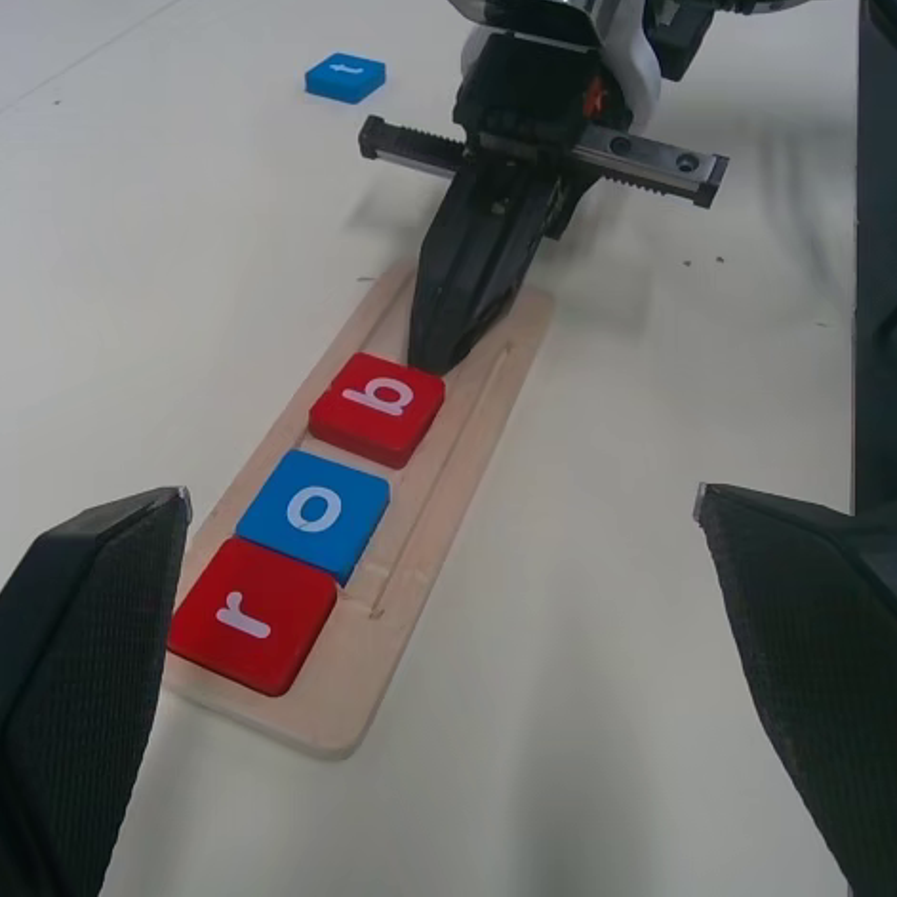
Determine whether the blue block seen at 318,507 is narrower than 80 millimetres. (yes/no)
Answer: Yes.
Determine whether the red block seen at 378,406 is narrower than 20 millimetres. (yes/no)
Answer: No.
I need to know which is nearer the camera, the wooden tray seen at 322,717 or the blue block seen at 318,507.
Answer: The nearer one is the wooden tray.
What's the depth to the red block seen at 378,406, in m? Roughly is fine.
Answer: Looks like 0.21 metres.
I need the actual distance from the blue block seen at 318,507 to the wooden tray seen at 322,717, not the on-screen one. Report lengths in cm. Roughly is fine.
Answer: The distance is about 5 centimetres.
